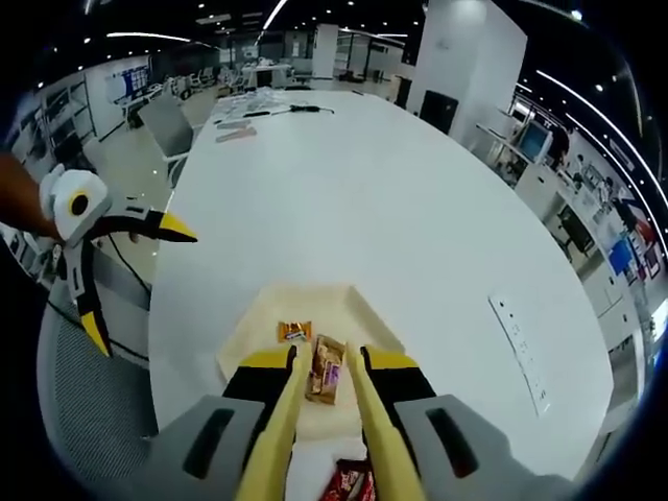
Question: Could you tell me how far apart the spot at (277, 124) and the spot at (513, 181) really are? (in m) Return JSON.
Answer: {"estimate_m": 3.184}

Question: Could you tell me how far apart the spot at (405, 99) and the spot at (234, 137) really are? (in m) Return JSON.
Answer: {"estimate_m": 3.173}

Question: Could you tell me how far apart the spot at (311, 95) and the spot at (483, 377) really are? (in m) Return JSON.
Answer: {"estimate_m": 1.564}

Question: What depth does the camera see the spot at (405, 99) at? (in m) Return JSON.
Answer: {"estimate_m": 2.671}

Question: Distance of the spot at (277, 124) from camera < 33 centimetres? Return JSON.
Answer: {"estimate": false}

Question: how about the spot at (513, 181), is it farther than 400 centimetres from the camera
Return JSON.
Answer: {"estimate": false}

